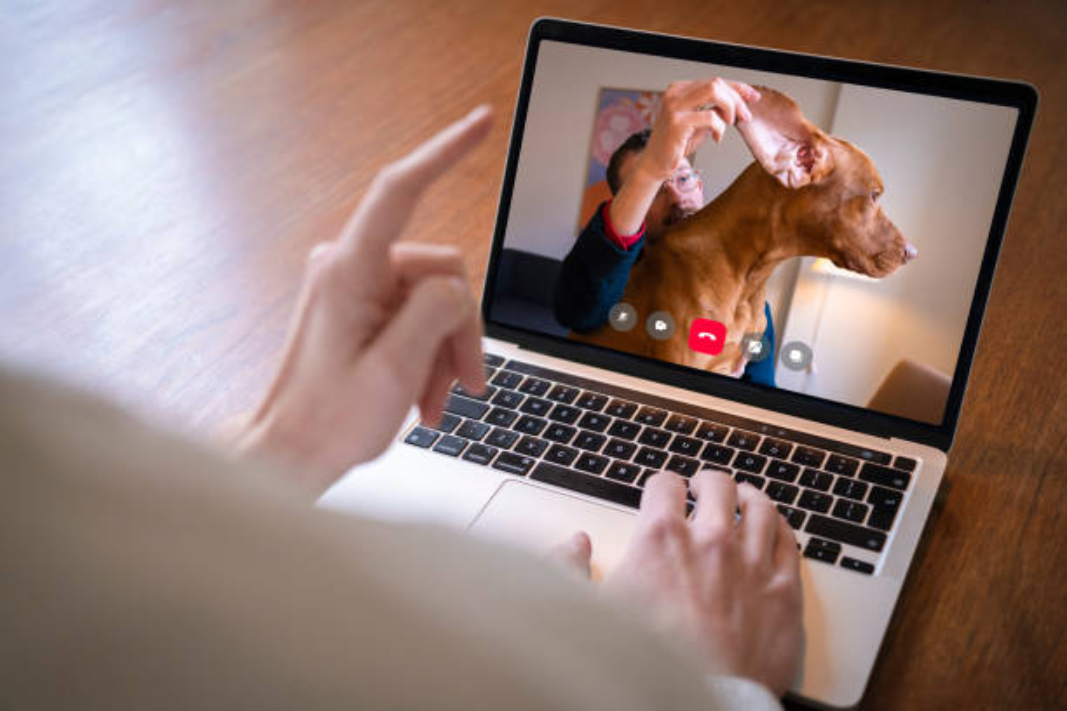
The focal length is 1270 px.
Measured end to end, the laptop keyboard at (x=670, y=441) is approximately 266 millimetres.
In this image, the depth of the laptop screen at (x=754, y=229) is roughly 762 millimetres.
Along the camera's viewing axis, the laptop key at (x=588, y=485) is 707 millimetres out.
